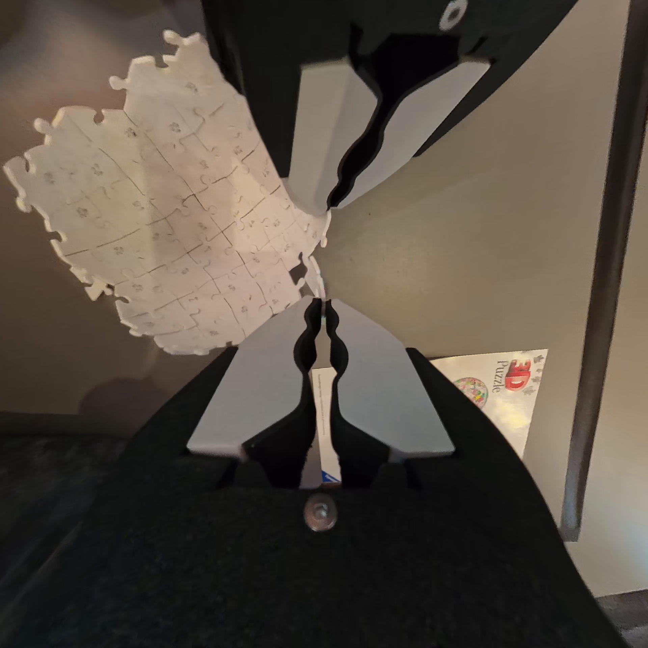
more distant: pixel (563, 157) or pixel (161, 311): pixel (563, 157)
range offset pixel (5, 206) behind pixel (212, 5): 123 millimetres
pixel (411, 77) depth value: 81 millimetres
